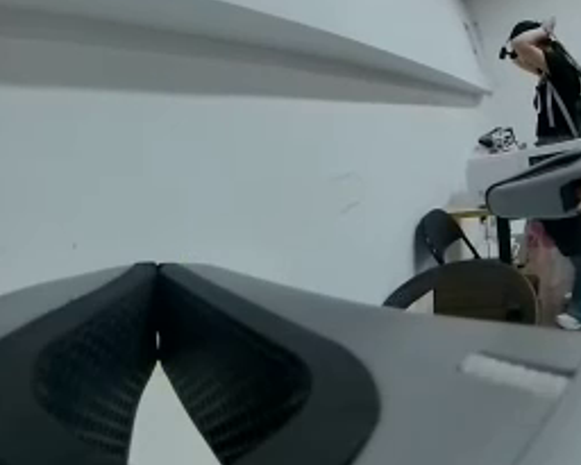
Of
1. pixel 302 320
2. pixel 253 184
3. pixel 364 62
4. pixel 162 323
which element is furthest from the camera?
pixel 364 62

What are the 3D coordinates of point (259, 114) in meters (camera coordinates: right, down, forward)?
(-0.071, -0.311, 0.903)

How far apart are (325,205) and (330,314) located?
105.9 cm

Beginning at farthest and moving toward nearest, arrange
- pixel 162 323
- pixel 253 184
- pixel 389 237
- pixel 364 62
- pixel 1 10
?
pixel 389 237 > pixel 364 62 > pixel 253 184 > pixel 1 10 > pixel 162 323

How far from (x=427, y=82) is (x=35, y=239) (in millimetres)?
2430

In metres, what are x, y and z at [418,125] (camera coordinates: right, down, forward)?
(0.743, -0.548, 1.960)

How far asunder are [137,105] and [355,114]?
0.953 metres

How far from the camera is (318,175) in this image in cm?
111.7

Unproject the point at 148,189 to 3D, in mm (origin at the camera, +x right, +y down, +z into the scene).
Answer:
(-273, -74, 642)

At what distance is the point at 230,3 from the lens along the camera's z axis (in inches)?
23.66

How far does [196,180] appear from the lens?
73.5 centimetres

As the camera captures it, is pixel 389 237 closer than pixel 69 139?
No

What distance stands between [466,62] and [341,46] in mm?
2443

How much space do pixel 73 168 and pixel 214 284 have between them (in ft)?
1.806

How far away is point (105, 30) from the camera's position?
0.533m

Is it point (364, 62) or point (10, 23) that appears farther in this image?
point (364, 62)

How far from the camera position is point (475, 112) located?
3641mm

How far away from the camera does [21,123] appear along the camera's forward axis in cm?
43.0

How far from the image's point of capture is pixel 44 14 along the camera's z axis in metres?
0.425

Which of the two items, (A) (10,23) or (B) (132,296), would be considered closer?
(B) (132,296)

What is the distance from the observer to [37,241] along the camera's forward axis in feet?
1.568

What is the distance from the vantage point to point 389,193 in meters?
1.541

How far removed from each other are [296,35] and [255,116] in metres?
0.273
